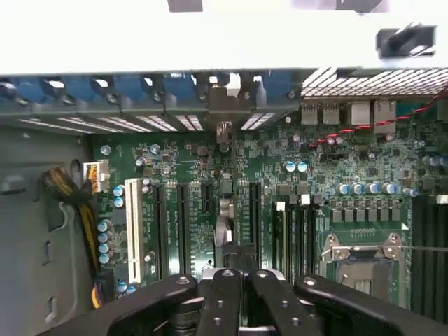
[request] Give the depth of point (411,232) relative to the camera.
[reply] 9.5 in
[request] What depth does the camera see the CPU socket at pixel (364,255) at?
[reply] 9.5 in
[request] Work out how far point (144,155) is from the camera's viewpoint.
[reply] 9.2 in
[request] Find the distance between point (280,73) and the camera.
[reply] 4.4 in
